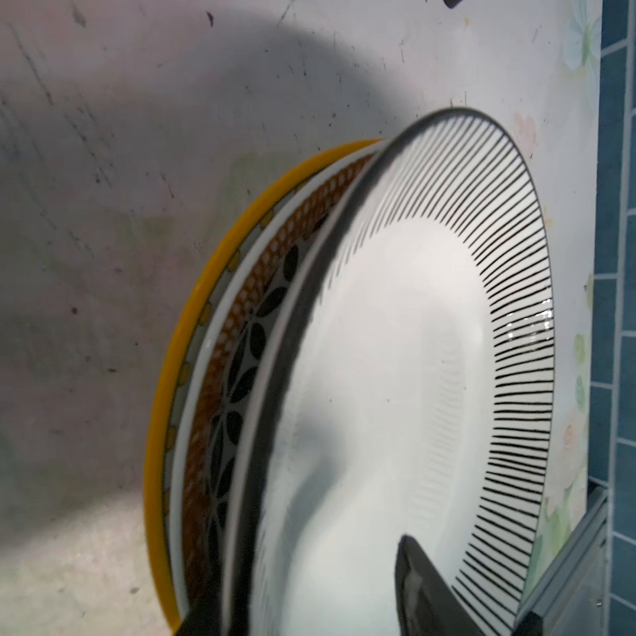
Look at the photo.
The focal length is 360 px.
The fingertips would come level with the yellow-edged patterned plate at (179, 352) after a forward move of 1.0 centimetres.
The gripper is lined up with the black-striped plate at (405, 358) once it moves 3.3 centimetres to the right and 1.6 centimetres up.
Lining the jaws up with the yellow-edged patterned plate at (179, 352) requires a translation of 3.4 centimetres to the left and 4.9 centimetres up.
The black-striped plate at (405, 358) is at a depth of 14.5 centimetres.
